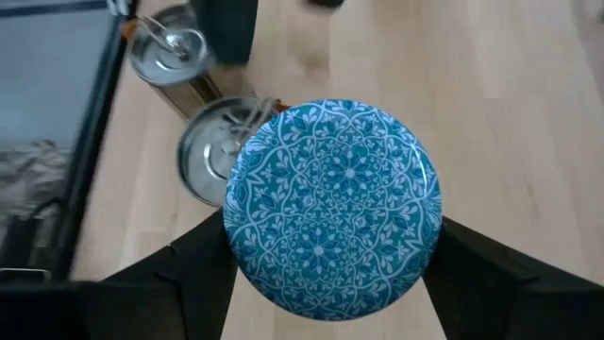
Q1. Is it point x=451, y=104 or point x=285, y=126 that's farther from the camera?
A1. Point x=451, y=104.

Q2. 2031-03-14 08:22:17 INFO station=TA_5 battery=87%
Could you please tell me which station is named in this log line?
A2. The station is TA_5.

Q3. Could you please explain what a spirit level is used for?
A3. A spirit level is used to check whether a surface is perfectly horizontal or vertical.

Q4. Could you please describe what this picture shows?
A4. A round blue object with a white floral pattern is seen close up between dark gripper fingers, above a light wooden surface with metal-topped containers nearby.

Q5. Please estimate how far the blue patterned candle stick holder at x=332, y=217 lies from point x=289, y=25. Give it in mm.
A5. 307 mm.

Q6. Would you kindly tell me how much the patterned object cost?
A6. I can't tell its price.

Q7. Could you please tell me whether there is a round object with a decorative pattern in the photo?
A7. Yes, there is.

